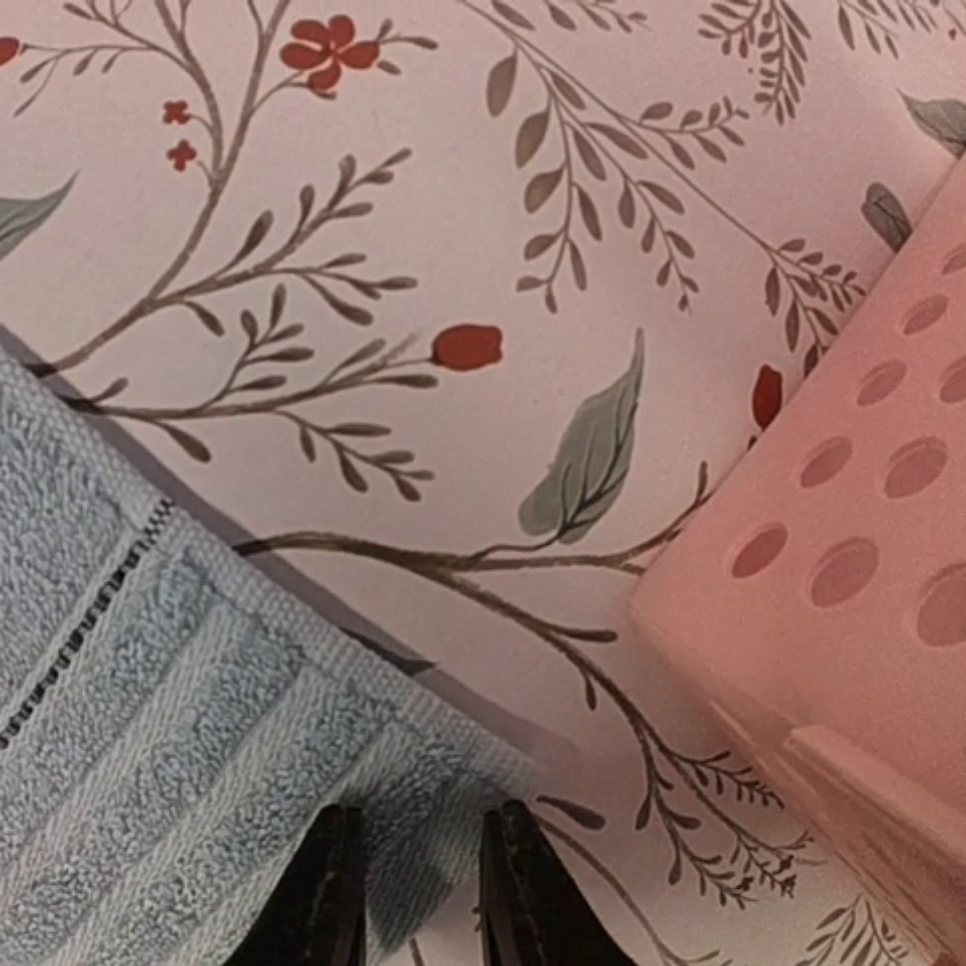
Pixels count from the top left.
Where is the pink basket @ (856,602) vertically relative to where my hand is pointing, in the wrist camera image?
Estimate: 5.2 centimeters up.
In the wrist camera image, does the gripper need to move up or down to point straight at the towel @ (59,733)?
Up, as the camera sees it.
Where does the towel sit laterally compared with the fingertips?
Just about 5.3 centimeters left.
